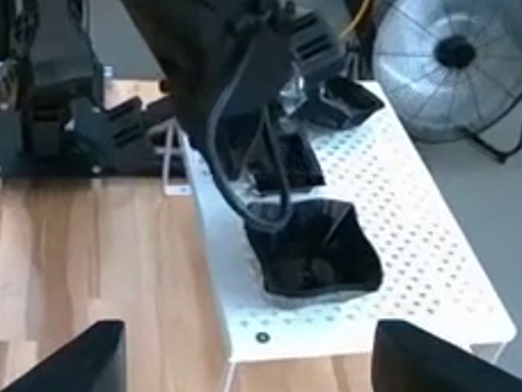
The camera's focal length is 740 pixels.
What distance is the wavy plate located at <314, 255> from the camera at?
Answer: Roughly 57.0 centimeters from the viewpoint.
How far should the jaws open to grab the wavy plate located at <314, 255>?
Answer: I'd say 8.3 centimeters.
